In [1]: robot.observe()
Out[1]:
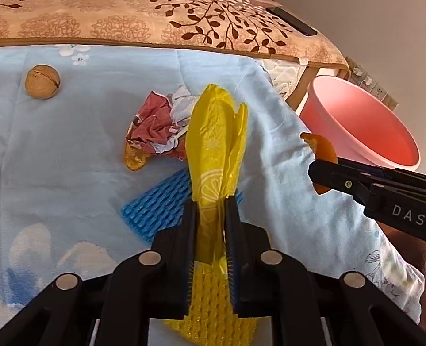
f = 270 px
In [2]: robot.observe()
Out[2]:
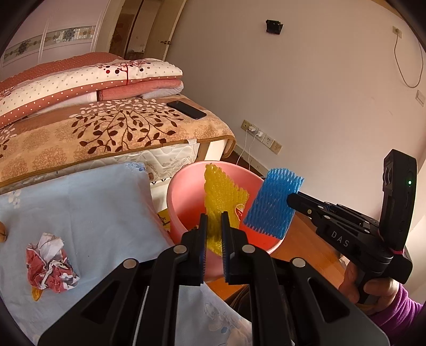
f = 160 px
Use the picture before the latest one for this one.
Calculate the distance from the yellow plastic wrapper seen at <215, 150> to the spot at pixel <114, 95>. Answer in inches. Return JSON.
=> {"answer_in": 7.5}
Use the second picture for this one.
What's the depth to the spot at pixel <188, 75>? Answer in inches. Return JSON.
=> {"answer_in": 70.8}
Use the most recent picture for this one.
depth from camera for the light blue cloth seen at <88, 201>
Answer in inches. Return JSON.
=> {"answer_in": 8.3}
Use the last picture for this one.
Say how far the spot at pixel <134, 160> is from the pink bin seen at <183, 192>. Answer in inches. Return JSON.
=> {"answer_in": 8.5}
